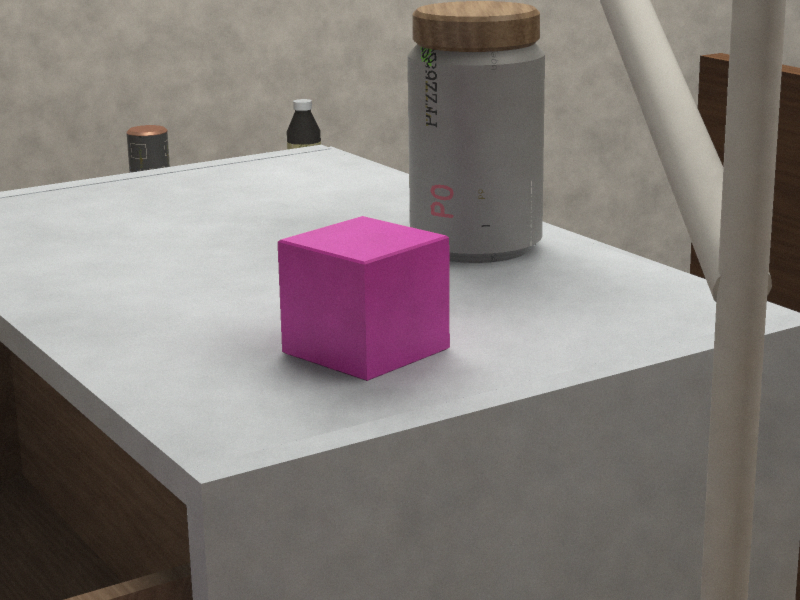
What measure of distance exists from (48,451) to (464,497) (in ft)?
1.095

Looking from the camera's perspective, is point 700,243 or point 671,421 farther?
point 671,421

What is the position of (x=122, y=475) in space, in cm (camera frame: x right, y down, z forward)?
(-12.7, 8.0, 68.6)

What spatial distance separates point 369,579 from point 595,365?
0.116 m

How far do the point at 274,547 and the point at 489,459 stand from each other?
8.4 centimetres

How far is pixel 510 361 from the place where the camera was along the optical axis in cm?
55.4

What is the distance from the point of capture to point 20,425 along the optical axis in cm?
81.5

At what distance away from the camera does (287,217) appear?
75.2 centimetres

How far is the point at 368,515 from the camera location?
49.5 cm

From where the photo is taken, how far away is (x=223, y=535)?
466mm

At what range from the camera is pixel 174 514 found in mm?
637

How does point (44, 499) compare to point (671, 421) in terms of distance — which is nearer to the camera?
point (671, 421)

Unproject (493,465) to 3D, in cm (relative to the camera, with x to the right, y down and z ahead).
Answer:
(3.2, 5.7, 51.9)

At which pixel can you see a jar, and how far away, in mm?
(477, 127), 647 mm

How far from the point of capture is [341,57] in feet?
10.616

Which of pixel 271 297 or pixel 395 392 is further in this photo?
pixel 271 297

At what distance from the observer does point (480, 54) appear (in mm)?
641

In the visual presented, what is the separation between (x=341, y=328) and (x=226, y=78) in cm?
273.2
